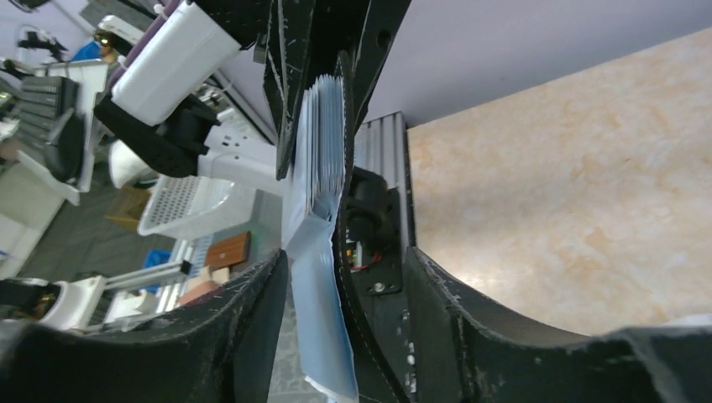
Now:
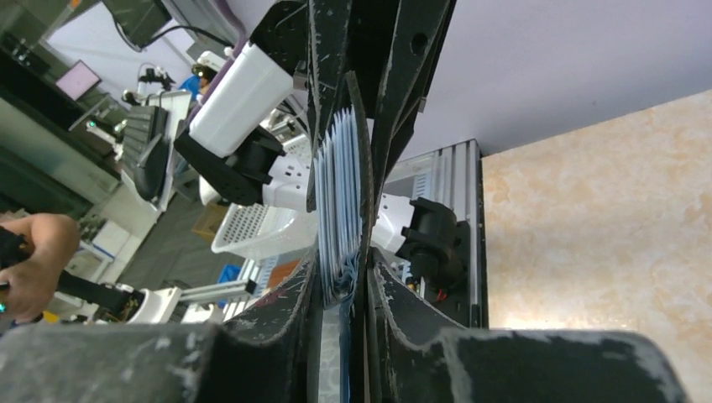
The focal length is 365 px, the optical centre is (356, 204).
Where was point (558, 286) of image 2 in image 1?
[476, 240]
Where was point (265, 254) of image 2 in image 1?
[198, 234]
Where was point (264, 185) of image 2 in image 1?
[200, 156]
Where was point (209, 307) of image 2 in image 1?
[140, 293]
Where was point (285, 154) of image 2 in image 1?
[220, 123]
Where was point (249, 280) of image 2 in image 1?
[183, 260]
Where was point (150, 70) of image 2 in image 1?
[32, 34]
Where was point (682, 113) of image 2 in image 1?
[569, 88]
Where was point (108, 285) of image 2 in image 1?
[12, 281]
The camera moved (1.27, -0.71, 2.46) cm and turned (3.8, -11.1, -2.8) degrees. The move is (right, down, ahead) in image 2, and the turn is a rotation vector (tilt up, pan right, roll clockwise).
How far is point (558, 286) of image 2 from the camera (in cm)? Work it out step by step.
Match in image 1: (476, 240)
Lens distortion: small
Without the rotation = (476, 240) rotated by (-3.8, 11.1, 2.8) degrees = (560, 277)
Shift in y = 277 - 286 = -9 px, too small to triangulate
Depth by eye ~ 47.2 cm
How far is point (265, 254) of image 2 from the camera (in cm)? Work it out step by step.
Match in image 1: (198, 234)
Lens distortion: small
Without the rotation = (198, 234) rotated by (-3.8, 11.1, 2.8) degrees = (274, 250)
Shift in x = 274 - 265 = 9 px, too small to triangulate
Depth by eye ~ 84.6 cm
